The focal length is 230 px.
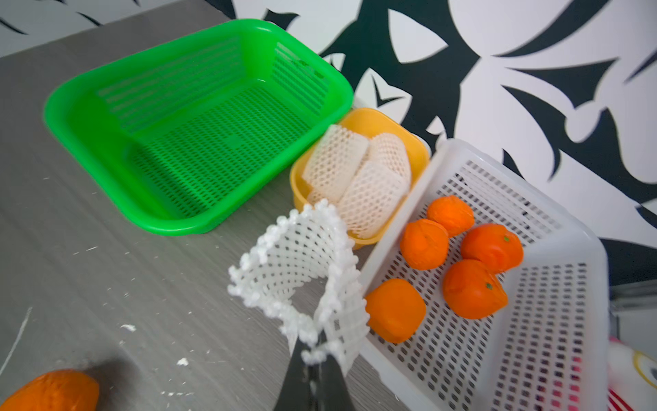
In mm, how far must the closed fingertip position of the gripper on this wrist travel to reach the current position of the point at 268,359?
234

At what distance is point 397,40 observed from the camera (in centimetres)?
43.3

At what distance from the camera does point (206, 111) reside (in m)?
0.43

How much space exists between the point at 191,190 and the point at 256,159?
0.12m

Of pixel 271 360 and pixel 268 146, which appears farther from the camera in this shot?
pixel 268 146

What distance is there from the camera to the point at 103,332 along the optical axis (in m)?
0.27

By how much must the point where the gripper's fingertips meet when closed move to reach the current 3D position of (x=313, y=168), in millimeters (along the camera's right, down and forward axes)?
(-5, -102, 231)

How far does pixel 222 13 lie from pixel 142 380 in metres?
0.75

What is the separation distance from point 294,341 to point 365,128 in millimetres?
423

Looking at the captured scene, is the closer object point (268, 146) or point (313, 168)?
point (313, 168)

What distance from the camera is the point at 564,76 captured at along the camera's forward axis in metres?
0.34

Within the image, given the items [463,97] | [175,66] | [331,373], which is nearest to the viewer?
[331,373]

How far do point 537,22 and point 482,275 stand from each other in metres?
0.34

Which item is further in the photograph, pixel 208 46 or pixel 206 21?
pixel 206 21

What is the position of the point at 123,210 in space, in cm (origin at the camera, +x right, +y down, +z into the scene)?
(-20.1, 0.3, 23.9)

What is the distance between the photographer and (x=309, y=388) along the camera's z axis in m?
0.06

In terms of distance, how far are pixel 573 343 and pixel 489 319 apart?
0.09 m

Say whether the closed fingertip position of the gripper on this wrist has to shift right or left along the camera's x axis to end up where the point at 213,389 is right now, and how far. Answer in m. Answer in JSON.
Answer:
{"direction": "left", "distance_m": 0.118}

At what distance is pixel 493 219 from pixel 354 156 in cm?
28.4

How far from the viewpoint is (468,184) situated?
1.309 ft

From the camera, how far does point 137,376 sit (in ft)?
0.84

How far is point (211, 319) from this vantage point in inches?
11.54

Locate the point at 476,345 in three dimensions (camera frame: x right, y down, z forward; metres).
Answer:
(0.236, 0.189, 0.337)

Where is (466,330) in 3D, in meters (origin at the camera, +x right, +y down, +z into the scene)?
(0.225, 0.172, 0.344)

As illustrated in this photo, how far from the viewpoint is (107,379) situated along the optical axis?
0.823 ft

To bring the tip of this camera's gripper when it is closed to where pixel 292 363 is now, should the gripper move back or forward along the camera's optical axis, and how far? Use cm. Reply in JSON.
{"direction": "back", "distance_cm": 2.2}

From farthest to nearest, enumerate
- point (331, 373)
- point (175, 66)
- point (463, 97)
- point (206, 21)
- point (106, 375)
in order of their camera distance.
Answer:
point (206, 21) → point (463, 97) → point (175, 66) → point (106, 375) → point (331, 373)
